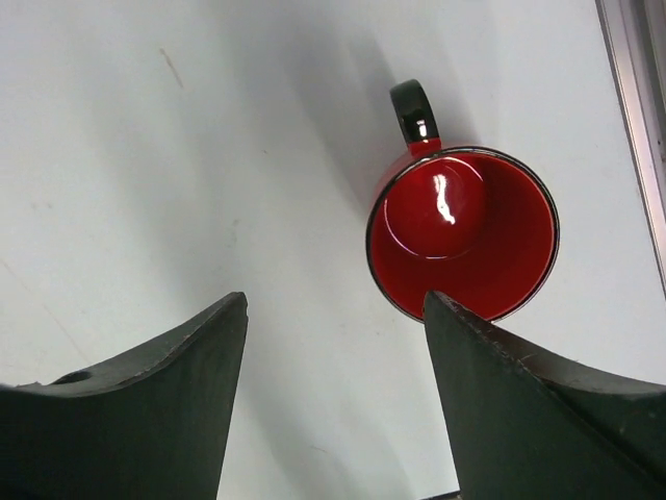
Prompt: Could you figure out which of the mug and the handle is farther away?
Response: the mug

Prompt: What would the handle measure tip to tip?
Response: approximately 3.3 cm

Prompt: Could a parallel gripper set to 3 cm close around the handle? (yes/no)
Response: yes

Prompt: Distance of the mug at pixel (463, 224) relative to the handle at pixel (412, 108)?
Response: approximately 10.0 cm

